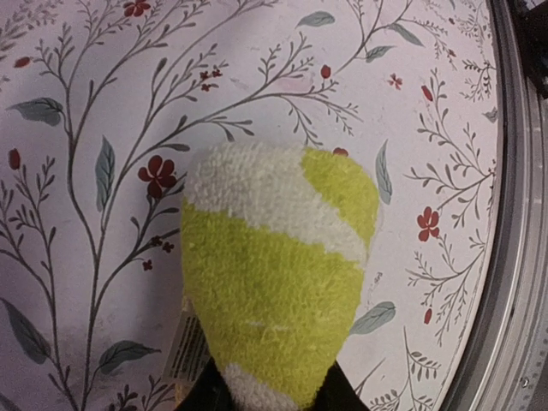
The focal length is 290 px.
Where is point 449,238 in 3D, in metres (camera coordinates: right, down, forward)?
(0.100, 0.021, 0.141)

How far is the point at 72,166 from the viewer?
9.6 centimetres

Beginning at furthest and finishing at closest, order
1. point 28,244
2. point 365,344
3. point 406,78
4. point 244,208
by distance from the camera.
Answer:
point 406,78, point 365,344, point 28,244, point 244,208

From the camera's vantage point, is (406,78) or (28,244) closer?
(28,244)

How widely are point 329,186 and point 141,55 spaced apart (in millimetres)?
103

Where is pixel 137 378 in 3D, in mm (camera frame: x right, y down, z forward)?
(-53, 69, 92)

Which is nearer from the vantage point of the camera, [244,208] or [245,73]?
[244,208]

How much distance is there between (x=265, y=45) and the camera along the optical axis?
0.411ft

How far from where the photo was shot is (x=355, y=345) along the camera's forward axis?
118 mm

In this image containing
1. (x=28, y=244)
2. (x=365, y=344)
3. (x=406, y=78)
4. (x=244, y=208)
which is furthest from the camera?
(x=406, y=78)

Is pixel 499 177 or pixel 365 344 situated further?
pixel 499 177

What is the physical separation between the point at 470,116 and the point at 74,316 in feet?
0.808

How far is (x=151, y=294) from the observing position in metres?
0.099

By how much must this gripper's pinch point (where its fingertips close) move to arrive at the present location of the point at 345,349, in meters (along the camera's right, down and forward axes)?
(0.033, 0.015, 0.023)

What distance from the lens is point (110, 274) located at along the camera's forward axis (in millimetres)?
96

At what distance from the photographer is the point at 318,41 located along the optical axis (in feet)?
0.439

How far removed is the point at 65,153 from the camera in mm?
96

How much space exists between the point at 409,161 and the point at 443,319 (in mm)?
90

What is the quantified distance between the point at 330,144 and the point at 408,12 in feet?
0.441

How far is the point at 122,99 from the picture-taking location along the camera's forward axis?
0.343 feet

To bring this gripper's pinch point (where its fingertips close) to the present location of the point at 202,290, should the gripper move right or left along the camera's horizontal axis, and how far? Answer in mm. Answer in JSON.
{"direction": "left", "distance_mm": 17}

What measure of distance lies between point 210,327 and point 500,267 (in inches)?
8.33

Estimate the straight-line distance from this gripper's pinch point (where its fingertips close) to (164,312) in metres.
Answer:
0.042

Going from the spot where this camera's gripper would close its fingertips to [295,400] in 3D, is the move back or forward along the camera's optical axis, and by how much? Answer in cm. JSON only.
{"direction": "back", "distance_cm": 3.7}

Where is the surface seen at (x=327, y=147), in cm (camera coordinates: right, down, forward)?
(2.5, -2.4, 12.6)

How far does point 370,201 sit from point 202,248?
0.042 meters

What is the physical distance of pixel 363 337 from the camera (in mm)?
120
